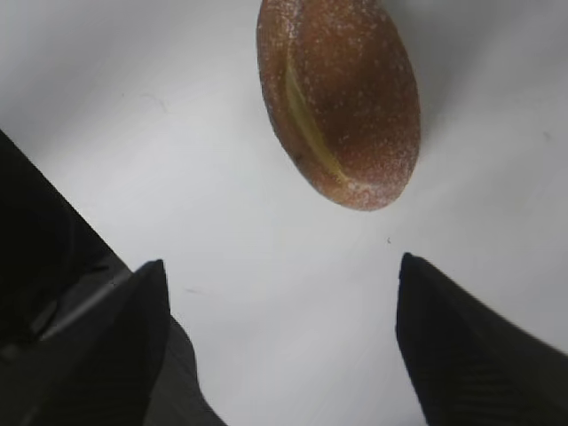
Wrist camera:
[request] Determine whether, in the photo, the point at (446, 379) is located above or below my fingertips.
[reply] below
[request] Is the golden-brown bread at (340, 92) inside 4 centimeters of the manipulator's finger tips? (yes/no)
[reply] no
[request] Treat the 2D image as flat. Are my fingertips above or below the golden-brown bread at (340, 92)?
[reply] below
